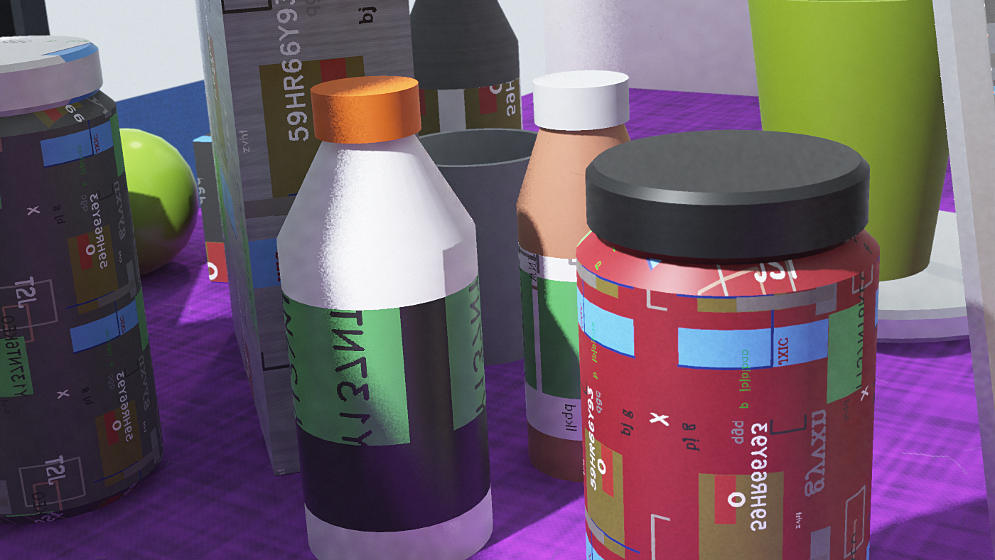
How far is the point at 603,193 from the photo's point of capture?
29.1cm

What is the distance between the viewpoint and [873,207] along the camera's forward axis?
48.7 centimetres

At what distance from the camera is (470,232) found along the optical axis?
395 millimetres

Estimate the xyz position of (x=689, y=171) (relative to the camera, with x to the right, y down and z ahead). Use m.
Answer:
(0.040, -0.023, 0.293)

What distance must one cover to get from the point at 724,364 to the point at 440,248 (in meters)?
0.120

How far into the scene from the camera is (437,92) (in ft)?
2.024

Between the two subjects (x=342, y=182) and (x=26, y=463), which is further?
(x=26, y=463)

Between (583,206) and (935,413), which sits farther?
(935,413)

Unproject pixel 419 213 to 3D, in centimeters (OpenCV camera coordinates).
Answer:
(-2.1, -1.8, 38.1)

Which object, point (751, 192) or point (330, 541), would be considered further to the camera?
point (330, 541)

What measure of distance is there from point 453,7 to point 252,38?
0.198 m

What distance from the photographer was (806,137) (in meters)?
0.317

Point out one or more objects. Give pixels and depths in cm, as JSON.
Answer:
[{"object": "jar", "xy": [728, 348], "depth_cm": 28.1}]

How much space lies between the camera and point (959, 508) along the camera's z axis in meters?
0.427

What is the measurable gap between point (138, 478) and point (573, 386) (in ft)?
0.483

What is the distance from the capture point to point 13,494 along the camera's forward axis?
1.441 ft

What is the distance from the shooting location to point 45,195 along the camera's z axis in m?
0.416

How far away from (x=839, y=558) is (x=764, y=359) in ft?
0.177
